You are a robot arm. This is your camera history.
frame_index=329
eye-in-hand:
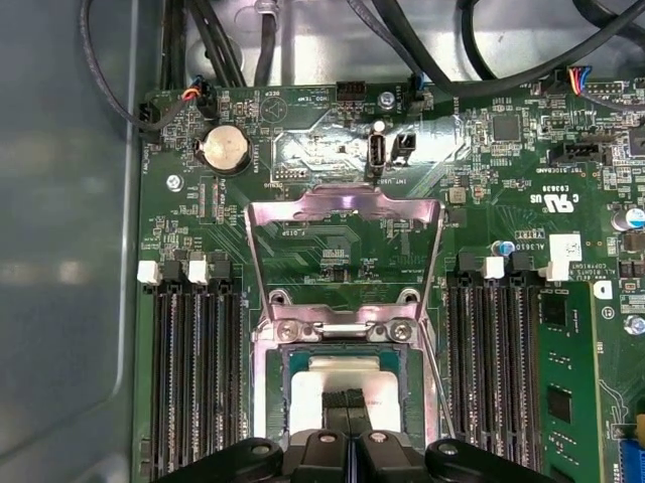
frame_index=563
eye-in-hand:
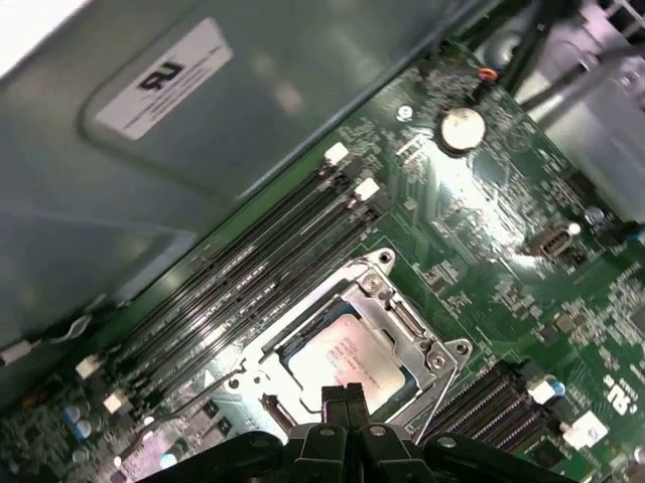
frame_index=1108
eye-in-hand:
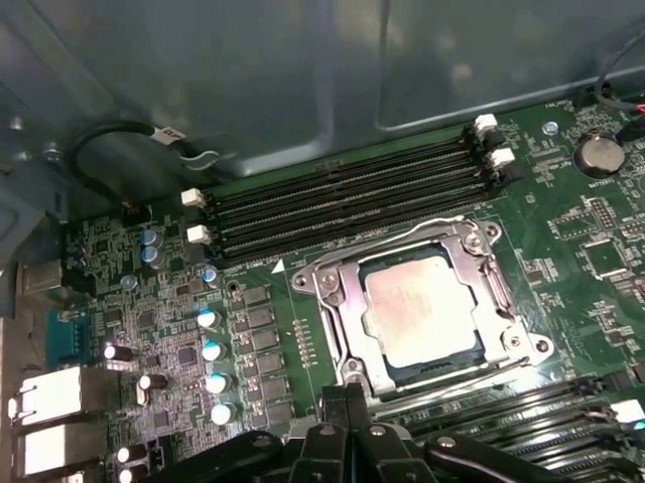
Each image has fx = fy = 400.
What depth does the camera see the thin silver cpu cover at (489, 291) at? 17.6 cm
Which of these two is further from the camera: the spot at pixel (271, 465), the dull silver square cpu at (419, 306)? the dull silver square cpu at (419, 306)
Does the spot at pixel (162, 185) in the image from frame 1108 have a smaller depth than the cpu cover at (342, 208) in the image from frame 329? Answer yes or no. no
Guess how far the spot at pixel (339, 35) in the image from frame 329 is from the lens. 19.6 cm
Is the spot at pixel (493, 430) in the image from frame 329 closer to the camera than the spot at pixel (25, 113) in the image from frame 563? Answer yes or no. no
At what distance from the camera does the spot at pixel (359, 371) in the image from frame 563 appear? 18.1 cm
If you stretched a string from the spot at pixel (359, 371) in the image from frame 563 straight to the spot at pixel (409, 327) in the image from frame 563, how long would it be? 3.0 cm
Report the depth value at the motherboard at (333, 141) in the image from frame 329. 17.7 cm
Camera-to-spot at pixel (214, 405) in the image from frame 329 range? 16.7 cm
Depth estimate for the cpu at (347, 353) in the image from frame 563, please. 18.1 cm
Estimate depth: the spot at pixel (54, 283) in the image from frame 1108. 17.0 cm
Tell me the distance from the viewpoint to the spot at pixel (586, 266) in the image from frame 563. 18.6 cm
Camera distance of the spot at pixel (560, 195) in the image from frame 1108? 19.6 cm
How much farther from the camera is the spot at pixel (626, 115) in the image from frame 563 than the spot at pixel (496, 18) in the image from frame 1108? 4.5 cm
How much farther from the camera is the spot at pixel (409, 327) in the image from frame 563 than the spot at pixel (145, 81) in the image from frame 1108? 3.7 cm
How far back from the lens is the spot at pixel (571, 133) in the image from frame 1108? 20.8 cm
